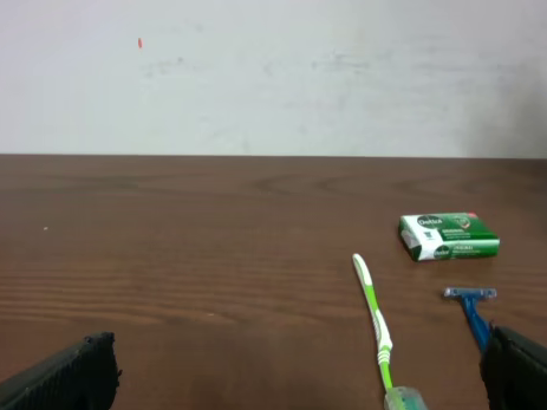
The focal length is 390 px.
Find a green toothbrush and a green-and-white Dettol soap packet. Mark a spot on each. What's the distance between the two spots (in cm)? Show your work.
Green toothbrush: pixel (403, 401), depth ≈ 24.9 cm
Green-and-white Dettol soap packet: pixel (450, 235), depth ≈ 38.5 cm
Gap across the image ≈ 13.2 cm
Depth gap = 38.5 - 24.9 = 13.6 cm
Straight-line distance = sqrt(gap across the image^2 + depth gap^2) = sqrt(13.2^2 + 13.6^2) = 19.0 cm
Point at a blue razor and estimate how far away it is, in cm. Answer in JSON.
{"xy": [469, 294], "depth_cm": 33.8}
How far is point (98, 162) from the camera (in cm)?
58.8
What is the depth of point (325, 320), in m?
0.322
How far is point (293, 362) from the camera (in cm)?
28.7
